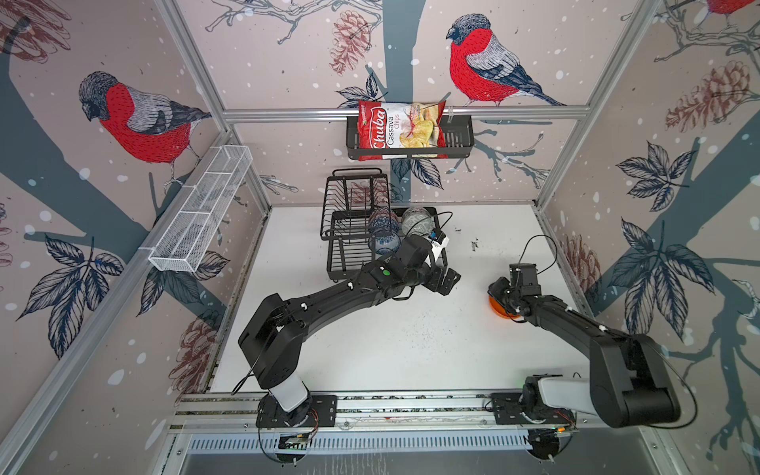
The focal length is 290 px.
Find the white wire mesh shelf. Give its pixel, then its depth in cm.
(187, 238), 73.0 cm
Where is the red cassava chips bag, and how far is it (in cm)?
(382, 124), 90.5 cm
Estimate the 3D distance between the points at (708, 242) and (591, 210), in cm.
31.9
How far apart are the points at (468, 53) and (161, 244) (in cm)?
96.9
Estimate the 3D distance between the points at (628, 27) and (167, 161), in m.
1.29
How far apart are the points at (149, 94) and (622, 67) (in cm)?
128.7
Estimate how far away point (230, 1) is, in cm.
75.2
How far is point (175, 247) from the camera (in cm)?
71.1
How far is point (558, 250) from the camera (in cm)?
114.7
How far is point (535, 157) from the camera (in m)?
1.12
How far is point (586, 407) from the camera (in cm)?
50.6
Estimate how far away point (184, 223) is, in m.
0.75
